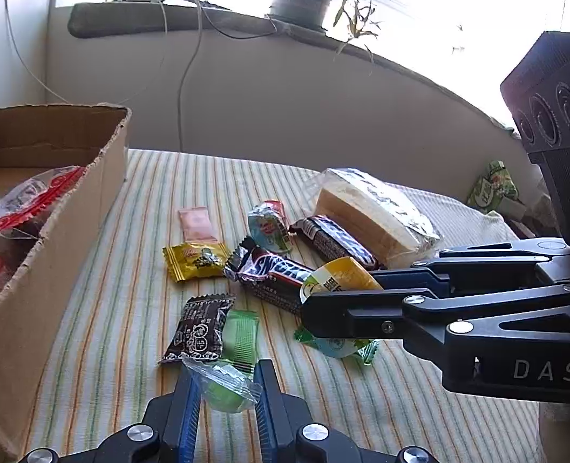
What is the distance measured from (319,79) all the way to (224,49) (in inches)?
8.15

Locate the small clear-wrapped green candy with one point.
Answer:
(229, 390)

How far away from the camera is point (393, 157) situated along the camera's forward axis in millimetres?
816

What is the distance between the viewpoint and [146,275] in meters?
0.178

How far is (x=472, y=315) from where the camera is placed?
3.38 inches

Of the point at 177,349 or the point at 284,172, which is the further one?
the point at 284,172

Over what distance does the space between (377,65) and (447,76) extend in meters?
1.194

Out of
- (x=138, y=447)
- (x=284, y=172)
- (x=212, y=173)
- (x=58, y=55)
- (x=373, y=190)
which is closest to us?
(x=138, y=447)

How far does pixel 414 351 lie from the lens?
0.092 meters

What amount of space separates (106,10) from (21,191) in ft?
1.898

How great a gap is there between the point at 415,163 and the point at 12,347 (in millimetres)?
920

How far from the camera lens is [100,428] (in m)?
0.097

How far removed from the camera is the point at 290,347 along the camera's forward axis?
0.167 m

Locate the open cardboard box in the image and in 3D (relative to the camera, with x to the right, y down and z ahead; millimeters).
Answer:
(60, 271), at (-97, 15, 121)

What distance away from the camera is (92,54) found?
0.505 metres

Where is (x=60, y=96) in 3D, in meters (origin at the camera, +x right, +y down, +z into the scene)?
(-0.435, -0.301, 0.526)

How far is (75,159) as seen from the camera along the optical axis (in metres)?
0.249

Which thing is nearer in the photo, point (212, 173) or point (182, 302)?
point (182, 302)

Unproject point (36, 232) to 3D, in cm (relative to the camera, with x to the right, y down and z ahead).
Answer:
(-10.8, -0.4, 11.7)

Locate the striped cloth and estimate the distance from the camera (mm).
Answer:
(103, 384), 113 mm
